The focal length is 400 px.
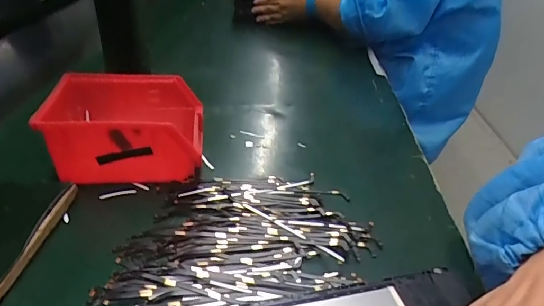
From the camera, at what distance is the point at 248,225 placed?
1.135ft

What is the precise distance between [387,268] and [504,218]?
123 mm

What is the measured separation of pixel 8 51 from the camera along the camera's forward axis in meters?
2.188

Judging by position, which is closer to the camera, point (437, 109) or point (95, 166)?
point (95, 166)

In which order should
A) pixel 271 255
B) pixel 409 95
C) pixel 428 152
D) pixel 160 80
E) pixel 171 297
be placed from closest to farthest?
pixel 171 297 → pixel 271 255 → pixel 160 80 → pixel 409 95 → pixel 428 152

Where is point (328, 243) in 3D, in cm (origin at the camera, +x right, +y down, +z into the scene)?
(4.8, 7.7, 33.4)

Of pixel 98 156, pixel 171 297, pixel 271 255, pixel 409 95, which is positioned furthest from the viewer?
pixel 409 95

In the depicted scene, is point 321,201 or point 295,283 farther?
point 321,201

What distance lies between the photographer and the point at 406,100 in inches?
31.83

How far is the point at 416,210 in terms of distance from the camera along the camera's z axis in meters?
0.385

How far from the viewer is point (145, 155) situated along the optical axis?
36.9 cm

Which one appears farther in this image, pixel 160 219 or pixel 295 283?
pixel 160 219

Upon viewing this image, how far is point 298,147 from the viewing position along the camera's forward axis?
459 mm

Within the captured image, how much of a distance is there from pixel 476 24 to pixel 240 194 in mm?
621

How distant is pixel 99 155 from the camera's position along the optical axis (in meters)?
0.362

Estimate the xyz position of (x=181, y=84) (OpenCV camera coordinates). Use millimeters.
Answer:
(-100, -75, 435)

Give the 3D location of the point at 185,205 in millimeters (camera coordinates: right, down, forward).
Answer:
(-79, 48, 362)

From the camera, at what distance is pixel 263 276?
30.2cm

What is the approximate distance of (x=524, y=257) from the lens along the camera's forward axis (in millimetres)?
195

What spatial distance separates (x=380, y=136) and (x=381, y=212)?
158 mm

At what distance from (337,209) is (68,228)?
237 mm

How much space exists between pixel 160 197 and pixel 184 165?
0.037m

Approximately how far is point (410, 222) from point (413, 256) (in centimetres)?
4.6
